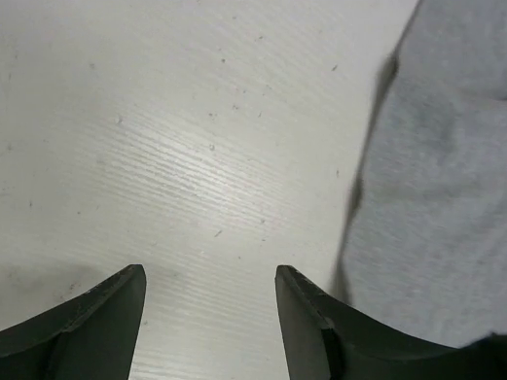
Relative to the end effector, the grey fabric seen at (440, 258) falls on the right.
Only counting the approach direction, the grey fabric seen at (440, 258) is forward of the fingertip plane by 3.6 in.
